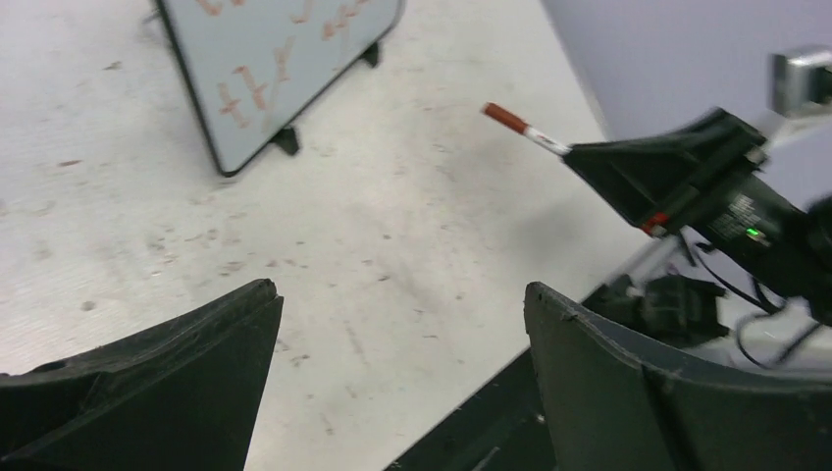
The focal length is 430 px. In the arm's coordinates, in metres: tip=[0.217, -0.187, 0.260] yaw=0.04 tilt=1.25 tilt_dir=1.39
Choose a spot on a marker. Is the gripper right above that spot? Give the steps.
Marker: pixel (494, 112)
Going straight down, the gripper lands at: (246, 334)
Offset right in the picture ≈ 0.150 m
Offset up in the picture ≈ 0.183 m
Picture right, in the arm's axes = (cos(yaw), sin(yaw)) = (cos(0.04), sin(0.04)) = (0.999, 0.040)
Picture up, in the arm's axes = (-sin(yaw), cos(yaw)) = (-0.040, 0.999)
Move = offset right × picture right + offset up × picture up = 0.150 × (0.999, 0.040) + 0.183 × (-0.040, 0.999) = (0.143, 0.189) m
New position = tip + move = (0.217, -0.187) + (0.143, 0.189) = (0.360, 0.002) m
Distance to move = √(0.143² + 0.189²) = 0.237 m
Lined up (within 0.02 m)? 0.237 ≥ 0.02, so no
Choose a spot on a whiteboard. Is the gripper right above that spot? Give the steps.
Whiteboard: pixel (264, 51)
Going straight down, the gripper lands at: (246, 334)
Offset right in the picture ≈ -0.032 m (measured in the arm's xy plane; from this camera angle, the point appears right of the landing spot)
Offset up in the picture ≈ 0.195 m
Picture right, in the arm's axes = (cos(yaw), sin(yaw)) = (cos(0.04), sin(0.04)) = (0.999, 0.040)
Picture up, in the arm's axes = (-sin(yaw), cos(yaw)) = (-0.040, 0.999)
Move = offset right × picture right + offset up × picture up = -0.032 × (0.999, 0.040) + 0.195 × (-0.040, 0.999) = (-0.040, 0.194) m
New position = tip + move = (0.217, -0.187) + (-0.040, 0.194) = (0.177, 0.007) m
Distance to move = √((-0.040)² + 0.194²) = 0.198 m
Lined up (within 0.02 m)? 0.198 ≥ 0.02, so no
